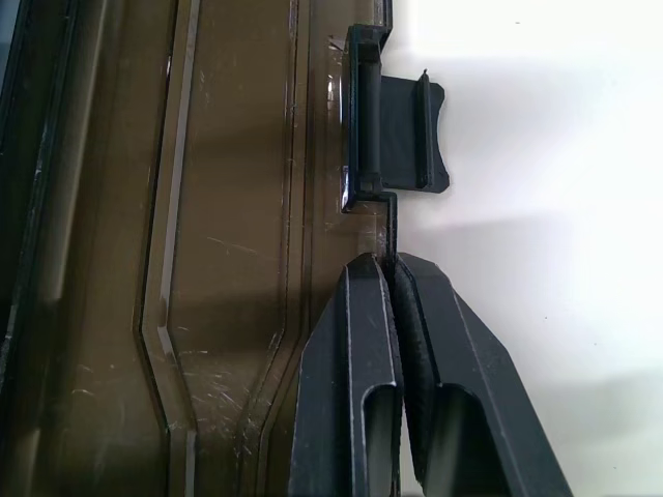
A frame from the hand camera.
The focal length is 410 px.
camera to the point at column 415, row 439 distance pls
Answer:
around 6.6 cm
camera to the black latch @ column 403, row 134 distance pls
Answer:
around 10.7 cm
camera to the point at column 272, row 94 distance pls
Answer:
around 11.0 cm
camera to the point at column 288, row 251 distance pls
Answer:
around 10.1 cm
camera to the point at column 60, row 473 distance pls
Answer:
around 8.3 cm
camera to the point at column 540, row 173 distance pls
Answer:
around 11.7 cm
